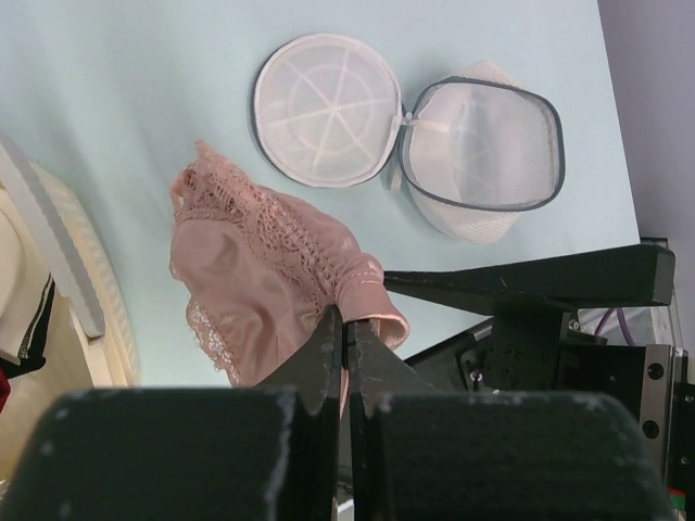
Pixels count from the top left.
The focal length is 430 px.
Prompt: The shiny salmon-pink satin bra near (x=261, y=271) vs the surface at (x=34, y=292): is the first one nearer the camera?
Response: Yep.

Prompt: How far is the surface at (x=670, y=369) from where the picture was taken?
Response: 14.8 centimeters.

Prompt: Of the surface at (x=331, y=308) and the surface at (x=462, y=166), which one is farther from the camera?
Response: The surface at (x=462, y=166).

